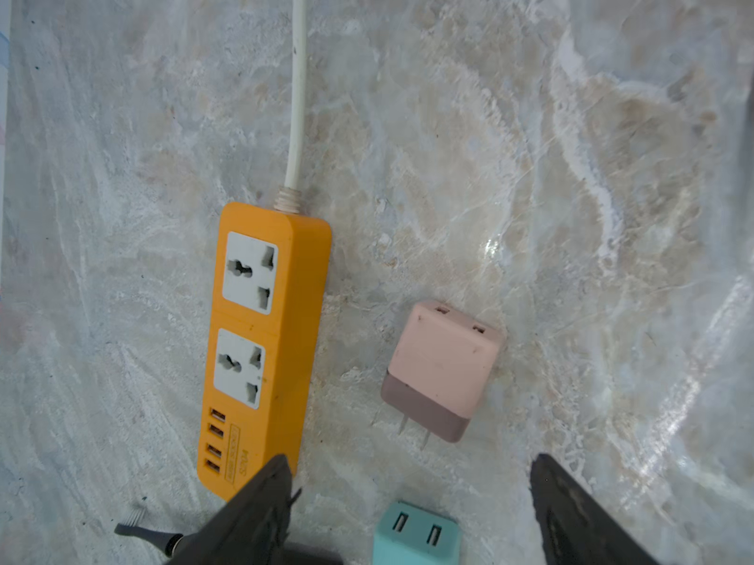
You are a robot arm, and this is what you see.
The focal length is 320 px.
Q: where's the teal adapter at column 414, row 537 from the tool tip, lateral vertical and depth
A: Right 1 mm / down 81 mm / forward 23 mm.
Q: Determine the left-right offset of the pink adapter at column 439, row 372 from the fingertips.
A: Right 11 mm.
Q: how much further does the gripper need to advance to be level with the pink adapter at column 439, row 372
A: Approx. 40 mm.
Q: What's the camera's distance to the orange power strip?
A: Approx. 161 mm.
